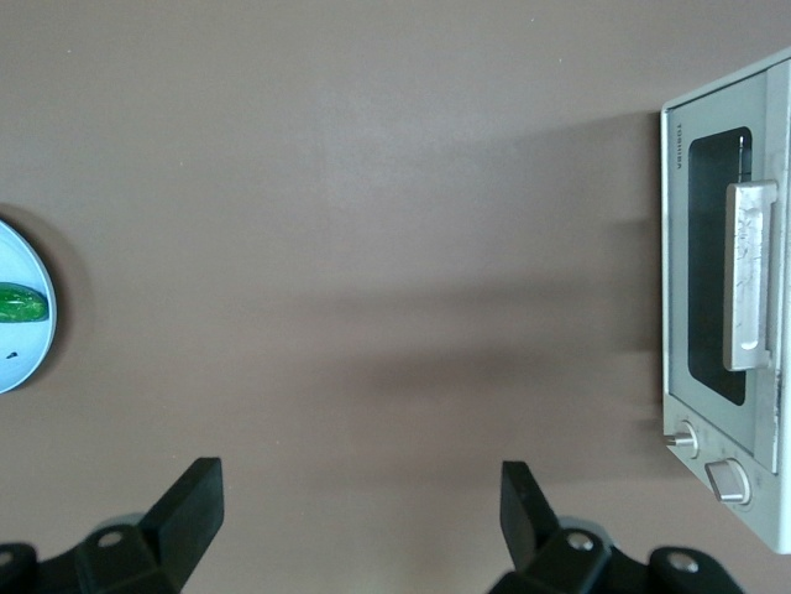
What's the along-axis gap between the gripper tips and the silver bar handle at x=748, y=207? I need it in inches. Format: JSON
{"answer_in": 7.1}
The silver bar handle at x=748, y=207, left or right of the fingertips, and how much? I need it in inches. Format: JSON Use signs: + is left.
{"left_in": -9.7}
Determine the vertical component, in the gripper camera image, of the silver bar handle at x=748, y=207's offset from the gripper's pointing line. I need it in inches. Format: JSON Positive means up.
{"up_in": 3.7}
